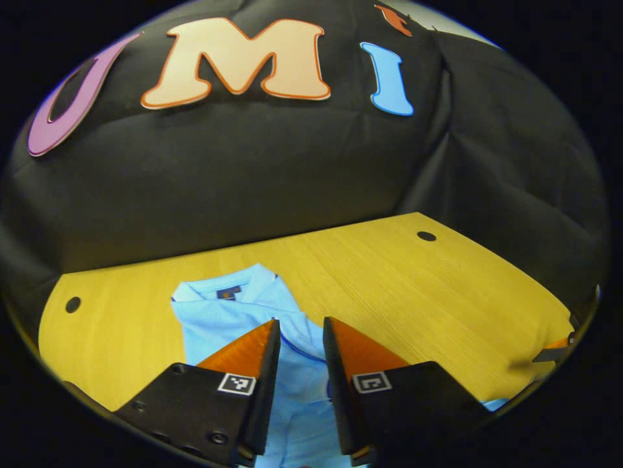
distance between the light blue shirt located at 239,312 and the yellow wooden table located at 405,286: 260 millimeters.
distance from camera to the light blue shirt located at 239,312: 255 millimeters.
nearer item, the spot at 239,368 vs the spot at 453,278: The spot at 239,368.
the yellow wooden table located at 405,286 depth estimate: 308 millimeters.
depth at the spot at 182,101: 223 millimeters.
